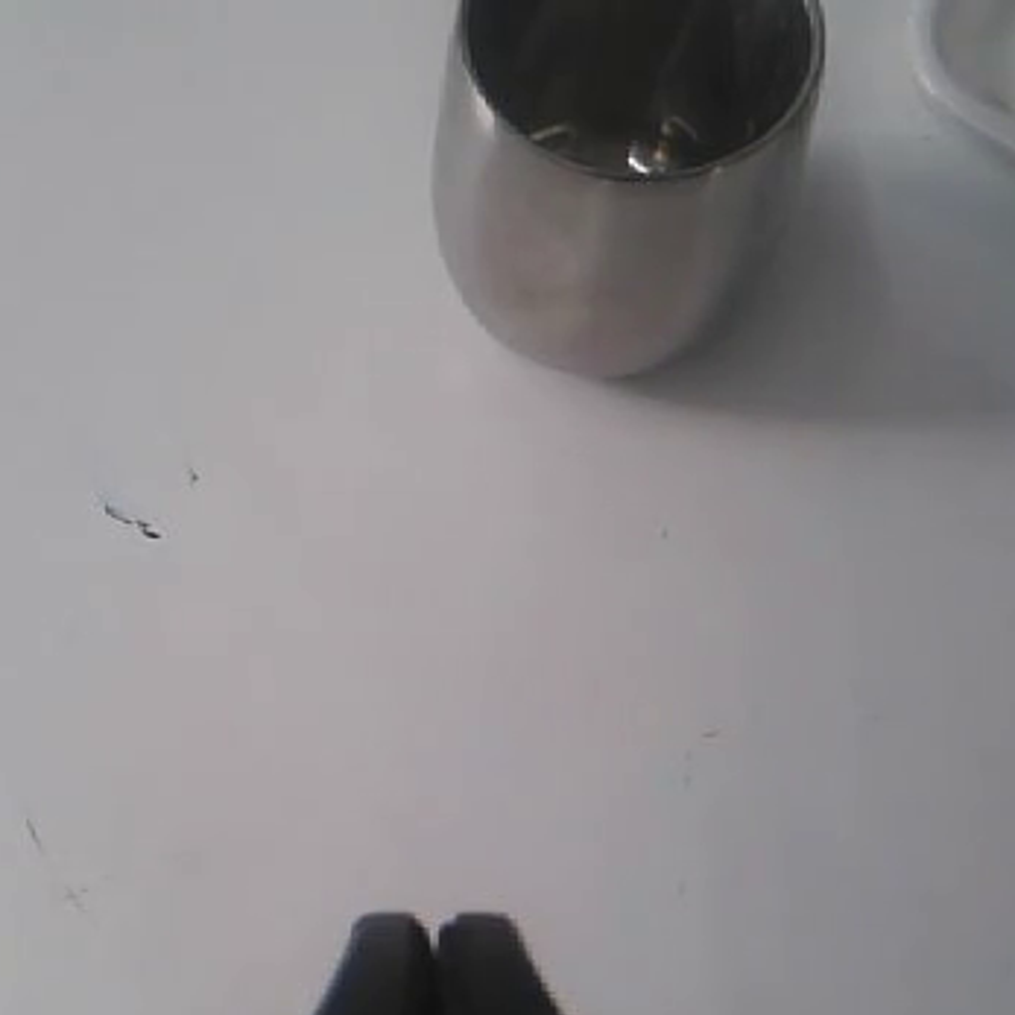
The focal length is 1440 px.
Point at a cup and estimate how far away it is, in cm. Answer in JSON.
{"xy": [621, 138], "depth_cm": 31.7}
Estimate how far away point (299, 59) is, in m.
0.354
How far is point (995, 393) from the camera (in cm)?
32.1
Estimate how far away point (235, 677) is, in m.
0.292
